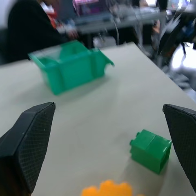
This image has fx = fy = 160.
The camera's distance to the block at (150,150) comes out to 0.19 m.
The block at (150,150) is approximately 0.05 m in width.
